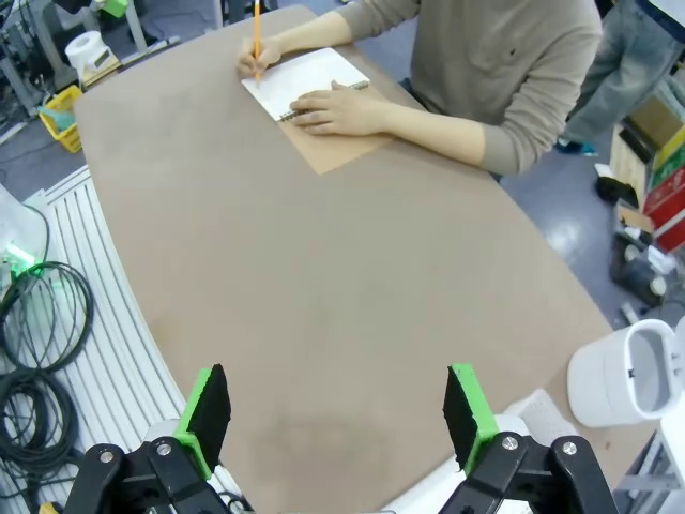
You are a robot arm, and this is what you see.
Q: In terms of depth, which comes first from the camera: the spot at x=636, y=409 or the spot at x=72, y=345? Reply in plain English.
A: Between the spot at x=636, y=409 and the spot at x=72, y=345, the one more in the foreground is the spot at x=636, y=409.
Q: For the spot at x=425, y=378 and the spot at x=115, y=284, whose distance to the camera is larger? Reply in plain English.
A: Out of the spot at x=425, y=378 and the spot at x=115, y=284, the one further from the camera is the spot at x=115, y=284.
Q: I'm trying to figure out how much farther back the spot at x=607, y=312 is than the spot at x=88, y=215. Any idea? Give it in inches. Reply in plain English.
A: Subtracting the depth of the spot at x=88, y=215 from that of the spot at x=607, y=312 gives 33.1 inches.
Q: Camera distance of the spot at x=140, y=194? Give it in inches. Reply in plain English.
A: From the viewpoint of this photo, the spot at x=140, y=194 is 22.6 inches away.
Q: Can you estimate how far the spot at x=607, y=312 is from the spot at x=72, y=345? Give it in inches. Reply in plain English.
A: The vector from the spot at x=72, y=345 to the spot at x=607, y=312 has a length of 79.0 inches.
